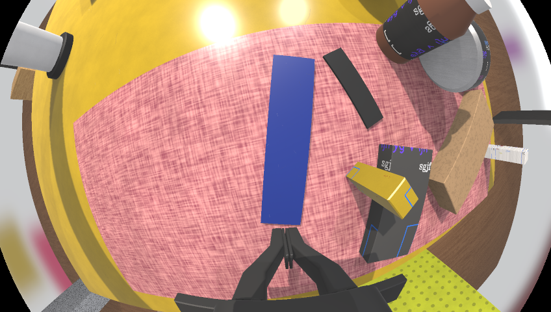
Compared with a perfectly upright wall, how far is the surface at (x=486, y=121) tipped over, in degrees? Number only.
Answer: 90
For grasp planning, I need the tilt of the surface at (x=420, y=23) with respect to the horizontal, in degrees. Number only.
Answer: 90
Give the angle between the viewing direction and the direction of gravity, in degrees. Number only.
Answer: 6
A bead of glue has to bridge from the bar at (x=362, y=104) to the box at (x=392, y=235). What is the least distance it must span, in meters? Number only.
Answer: 0.02
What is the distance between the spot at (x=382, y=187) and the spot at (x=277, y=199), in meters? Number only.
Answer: 0.08
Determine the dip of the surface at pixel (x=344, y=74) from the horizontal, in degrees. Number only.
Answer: 0
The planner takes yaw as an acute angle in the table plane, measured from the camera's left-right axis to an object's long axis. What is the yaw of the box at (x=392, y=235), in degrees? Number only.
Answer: 87
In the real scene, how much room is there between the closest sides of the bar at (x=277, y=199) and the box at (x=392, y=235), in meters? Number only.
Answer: 0.07
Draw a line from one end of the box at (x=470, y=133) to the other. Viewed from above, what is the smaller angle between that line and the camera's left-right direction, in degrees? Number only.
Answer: 48
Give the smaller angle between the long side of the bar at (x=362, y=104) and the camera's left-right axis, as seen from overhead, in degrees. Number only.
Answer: 57
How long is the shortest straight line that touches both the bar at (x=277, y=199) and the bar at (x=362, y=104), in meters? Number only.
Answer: 0.01
